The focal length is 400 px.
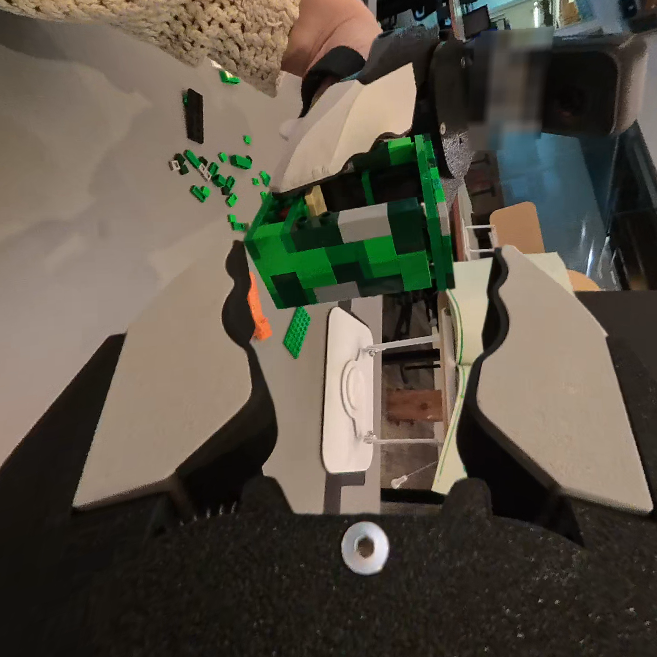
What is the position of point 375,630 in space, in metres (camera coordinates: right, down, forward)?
(0.006, 0.031, 0.048)

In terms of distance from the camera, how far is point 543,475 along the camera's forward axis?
2.45 inches

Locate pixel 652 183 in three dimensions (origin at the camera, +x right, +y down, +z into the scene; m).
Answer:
(3.327, -1.497, 3.588)

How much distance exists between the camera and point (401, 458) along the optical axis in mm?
2897

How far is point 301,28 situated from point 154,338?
0.218 meters

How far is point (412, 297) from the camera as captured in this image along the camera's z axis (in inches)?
114.01

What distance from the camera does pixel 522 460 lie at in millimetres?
64

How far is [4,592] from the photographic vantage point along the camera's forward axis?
0.058 meters

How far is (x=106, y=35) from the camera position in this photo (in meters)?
0.300

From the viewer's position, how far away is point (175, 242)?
1.150 ft

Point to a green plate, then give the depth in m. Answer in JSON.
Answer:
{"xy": [298, 332], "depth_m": 0.509}

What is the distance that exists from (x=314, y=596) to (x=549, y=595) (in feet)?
0.088

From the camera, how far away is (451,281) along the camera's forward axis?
0.133 m

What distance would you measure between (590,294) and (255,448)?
23.74 inches

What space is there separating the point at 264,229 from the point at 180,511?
0.089 metres

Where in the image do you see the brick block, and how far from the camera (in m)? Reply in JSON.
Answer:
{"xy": [352, 244], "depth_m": 0.128}
